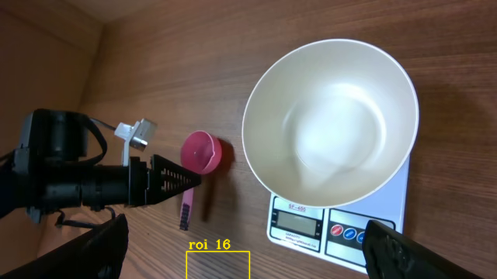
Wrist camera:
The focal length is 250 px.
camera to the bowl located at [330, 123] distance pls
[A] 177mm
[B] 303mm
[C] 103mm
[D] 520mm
B
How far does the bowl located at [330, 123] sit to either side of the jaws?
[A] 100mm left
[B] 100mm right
B
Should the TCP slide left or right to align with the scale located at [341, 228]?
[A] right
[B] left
A
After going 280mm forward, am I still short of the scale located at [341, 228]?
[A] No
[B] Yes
A
